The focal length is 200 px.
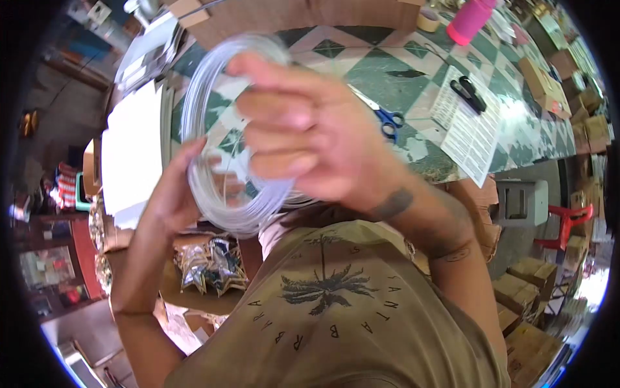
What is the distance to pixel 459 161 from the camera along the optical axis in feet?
1.243

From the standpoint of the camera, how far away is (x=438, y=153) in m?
0.387

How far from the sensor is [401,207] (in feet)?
0.583

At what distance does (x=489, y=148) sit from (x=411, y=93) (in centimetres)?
27.1

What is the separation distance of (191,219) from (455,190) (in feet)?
3.889

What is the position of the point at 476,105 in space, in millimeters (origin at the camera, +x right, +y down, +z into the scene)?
(438, -232, 350)

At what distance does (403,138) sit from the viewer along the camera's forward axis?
15.65 inches

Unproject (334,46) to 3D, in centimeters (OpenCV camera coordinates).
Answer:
(6.2, -38.1, 41.2)

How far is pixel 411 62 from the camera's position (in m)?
0.393

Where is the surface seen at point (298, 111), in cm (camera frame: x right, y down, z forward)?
(-0.7, -4.6, 10.5)

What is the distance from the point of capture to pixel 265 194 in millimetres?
137

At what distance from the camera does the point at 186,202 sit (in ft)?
0.722

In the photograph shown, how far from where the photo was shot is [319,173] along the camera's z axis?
146 mm

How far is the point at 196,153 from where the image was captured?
20.7cm
